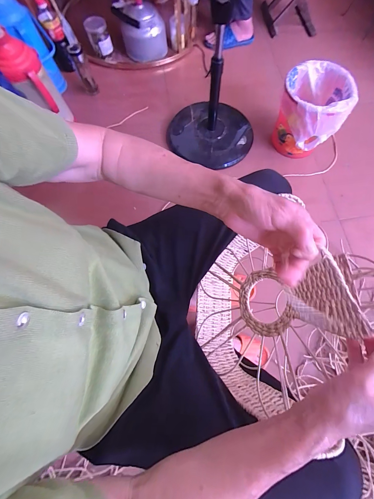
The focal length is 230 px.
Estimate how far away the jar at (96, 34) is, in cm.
112.5
